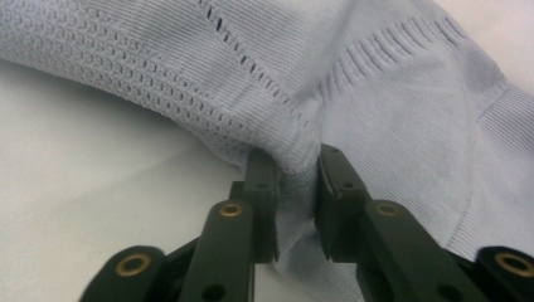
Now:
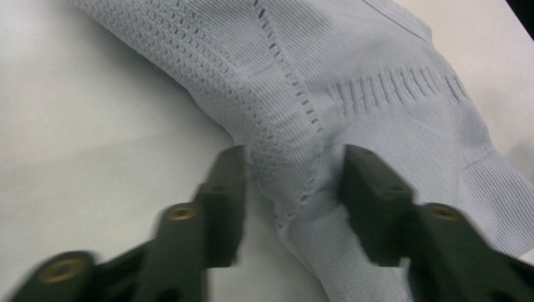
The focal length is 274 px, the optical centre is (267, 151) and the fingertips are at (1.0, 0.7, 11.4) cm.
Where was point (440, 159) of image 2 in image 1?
[334, 114]
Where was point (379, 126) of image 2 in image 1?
[234, 77]
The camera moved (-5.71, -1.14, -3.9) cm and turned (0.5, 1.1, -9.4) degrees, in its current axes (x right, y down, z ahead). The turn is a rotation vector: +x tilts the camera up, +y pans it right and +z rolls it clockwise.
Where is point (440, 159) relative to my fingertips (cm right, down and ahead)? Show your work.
In image 1: (334, 114)
Lens distortion: small
Without the rotation = (334, 114) rotated by (-0.5, -1.1, 9.4) degrees = (333, 128)
Shift in x = 333 - 440 = -107 px
Pixels from centre = 333 - 267 = 66 px
Depth = (focal length * move right - pixels from centre * move ahead) / shift = (274 * (-5.71) - 66 * (-3.9)) / (-107) = (-1564.54 - (-257.4)) / (-107) = -1307.14 / (-107) = 12.2 cm
Right of the camera = (x - centre x) * depth / focal length = (440 - 267) * 12.2 / 274 = 7.7 cm
Down from the camera = (y - centre y) * depth / focal length = (159 - 151) * 12.2 / 274 = 0.4 cm
From the fingertips = (right, down, depth) - fingertips = (7.7, 0.4, 12.2) - (1.0, 0.7, 11.4) = (6.7, -0.3, 0.8) cm
Between the fingers? no
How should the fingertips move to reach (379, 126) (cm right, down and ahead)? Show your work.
In image 1: (234, 77)
Lens distortion: small
Without the rotation = (234, 77) rotated by (-0.5, -1.1, 9.4) degrees = (241, 75)
Shift in x = 241 - 379 = -138 px
Pixels from centre = 241 - 267 = -26 px
Depth = (focal length * move right - pixels from centre * move ahead) / shift = (274 * (-5.71) - (-26) * (-3.9)) / (-138) = (-1564.54 - 101.4) / (-138) = -1665.94 / (-138) = 12.1 cm
Right of the camera = (x - centre x) * depth / focal length = (379 - 267) * 12.1 / 274 = 4.9 cm
Down from the camera = (y - centre y) * depth / focal length = (126 - 151) * 12.1 / 274 = -1.1 cm
From the fingertips = (right, down, depth) - fingertips = (4.9, -1.1, 12.1) - (1.0, 0.7, 11.4) = (3.9, -1.8, 0.7) cm
Between the fingers? maybe
